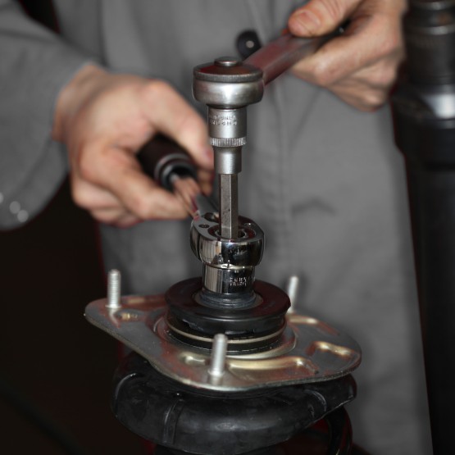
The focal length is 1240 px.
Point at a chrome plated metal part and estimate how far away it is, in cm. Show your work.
Pixel: (240, 371)
Edges: (85, 315), (356, 366)
Size in the image = √((356 − 85)² + (366 − 315)²) = 276 px
True size ≈ 16.3 cm
Distance from the camera = focal length × true size / size in the image = 1240 × 16.3 / 276 = 73.2 cm
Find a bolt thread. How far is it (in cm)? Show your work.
Pixel: (218, 355)
Edges: (215, 375), (221, 334)
Size in the image = √((221 − 215)² + (375 − 334)²) = 41 px
True size ≈ 2.4 cm
Distance from the camera = focal length × true size / size in the image = 1240 × 2.4 / 41 = 72.6 cm
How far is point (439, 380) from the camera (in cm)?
68.3
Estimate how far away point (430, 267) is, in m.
0.673
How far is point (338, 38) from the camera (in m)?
0.842
